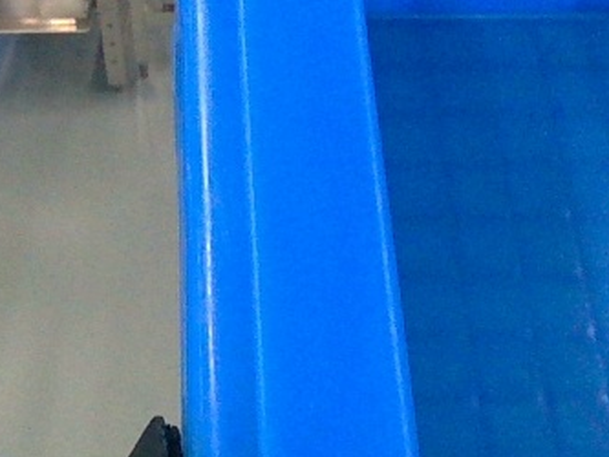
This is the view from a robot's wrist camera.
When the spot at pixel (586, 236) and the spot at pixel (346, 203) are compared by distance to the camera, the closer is the spot at pixel (346, 203).
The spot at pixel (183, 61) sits 10.4 centimetres from the camera.
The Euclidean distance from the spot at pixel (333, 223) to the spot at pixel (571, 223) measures 21.4 centimetres.
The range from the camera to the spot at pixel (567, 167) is 28.1 centimetres.
